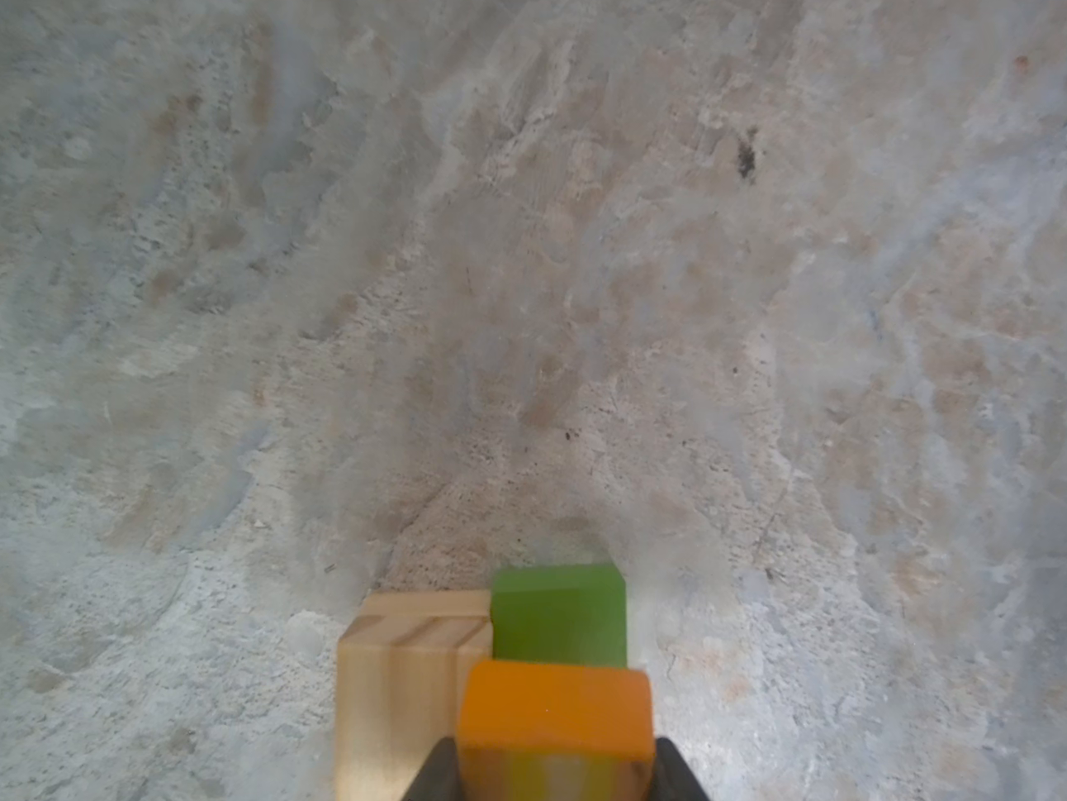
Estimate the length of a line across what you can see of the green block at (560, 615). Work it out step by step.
True size ≈ 3.0 cm
Edges: (490, 615), (625, 615)
Size in pixels = 625 - 490 = 135 px
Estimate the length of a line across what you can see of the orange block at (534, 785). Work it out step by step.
True size ≈ 2.7 cm
Edges: (464, 785), (647, 785)
Size in pixels = 647 - 464 = 183 px
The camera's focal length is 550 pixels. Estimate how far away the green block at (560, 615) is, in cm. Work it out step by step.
Distance from the camera = focal length × true size / size in pixels = 550 × 3.0 / 135 = 12.2 cm
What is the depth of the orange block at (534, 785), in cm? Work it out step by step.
Distance from the camera = focal length × true size / size in pixels = 550 × 2.7 / 183 = 8.1 cm
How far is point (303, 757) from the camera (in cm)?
13.8
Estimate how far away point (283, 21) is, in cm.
12.0
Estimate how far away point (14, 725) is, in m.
0.13
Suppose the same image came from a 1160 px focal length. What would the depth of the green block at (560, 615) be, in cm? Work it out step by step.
Distance from the camera = focal length × true size / size in pixels = 1160 × 3.0 / 135 = 25.8 cm
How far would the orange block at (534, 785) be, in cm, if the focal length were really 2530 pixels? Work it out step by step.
Distance from the camera = focal length × true size / size in pixels = 2530 × 2.7 / 183 = 37.3 cm
